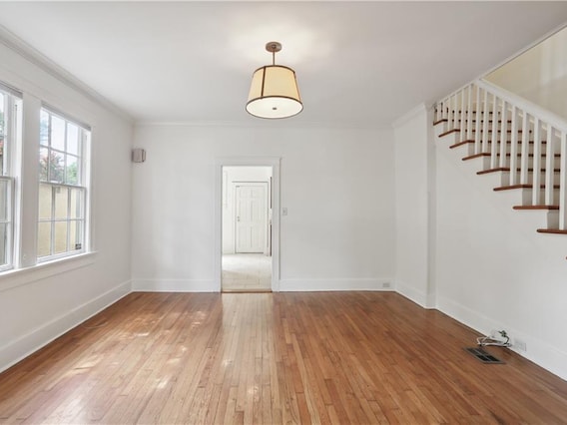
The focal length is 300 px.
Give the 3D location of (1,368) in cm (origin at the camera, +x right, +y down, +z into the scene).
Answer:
(-213, 118, 216)

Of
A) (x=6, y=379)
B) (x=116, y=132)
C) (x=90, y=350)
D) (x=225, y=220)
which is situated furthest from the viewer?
(x=225, y=220)

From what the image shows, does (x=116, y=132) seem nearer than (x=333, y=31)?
No

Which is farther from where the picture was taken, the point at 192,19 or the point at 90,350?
the point at 90,350

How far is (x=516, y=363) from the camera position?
2505 millimetres

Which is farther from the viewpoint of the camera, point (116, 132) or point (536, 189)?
point (116, 132)

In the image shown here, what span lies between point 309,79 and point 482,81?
179cm

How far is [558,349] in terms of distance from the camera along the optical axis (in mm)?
2365

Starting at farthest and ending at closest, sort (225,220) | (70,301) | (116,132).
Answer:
(225,220) → (116,132) → (70,301)

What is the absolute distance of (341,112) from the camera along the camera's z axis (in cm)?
412

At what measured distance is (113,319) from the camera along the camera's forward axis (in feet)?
10.8

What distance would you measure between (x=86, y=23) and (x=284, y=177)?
3.06 metres

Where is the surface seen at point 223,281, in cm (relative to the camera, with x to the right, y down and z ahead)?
(-108, 123, 524)

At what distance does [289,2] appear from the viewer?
6.29ft

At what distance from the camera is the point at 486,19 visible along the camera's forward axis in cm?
215

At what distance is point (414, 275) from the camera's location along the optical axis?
4192 mm

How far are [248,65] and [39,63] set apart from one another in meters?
1.85

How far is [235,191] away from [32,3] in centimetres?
664

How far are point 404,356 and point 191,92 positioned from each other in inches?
134

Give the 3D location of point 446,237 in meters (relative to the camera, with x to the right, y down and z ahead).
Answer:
(1.96, 0.31, 3.69)

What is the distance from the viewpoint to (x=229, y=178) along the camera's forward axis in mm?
8458

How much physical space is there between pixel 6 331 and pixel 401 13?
3722 millimetres

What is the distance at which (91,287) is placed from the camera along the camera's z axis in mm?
3399
